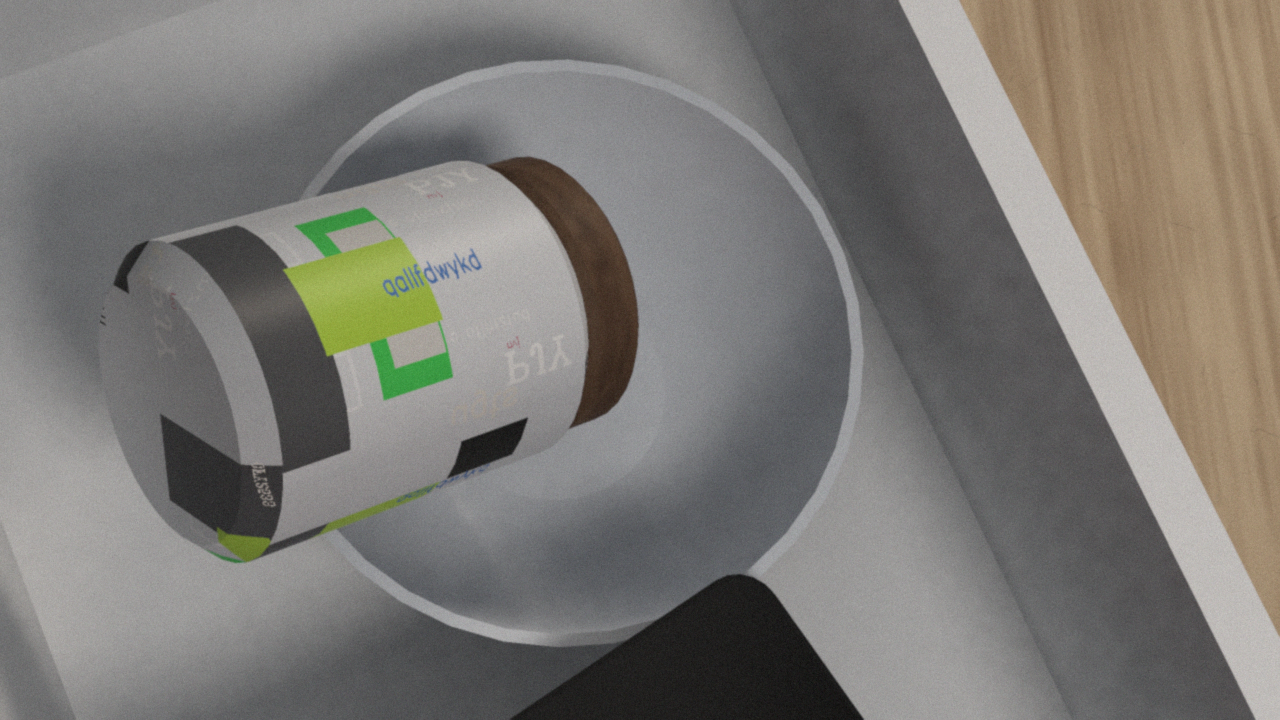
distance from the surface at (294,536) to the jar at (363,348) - 1.7 in
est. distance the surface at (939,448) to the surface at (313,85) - 7.8 in
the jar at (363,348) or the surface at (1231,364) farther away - the surface at (1231,364)
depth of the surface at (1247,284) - 22.9 in
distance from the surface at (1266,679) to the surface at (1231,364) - 6.4 in
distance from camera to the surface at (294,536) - 17.3 in
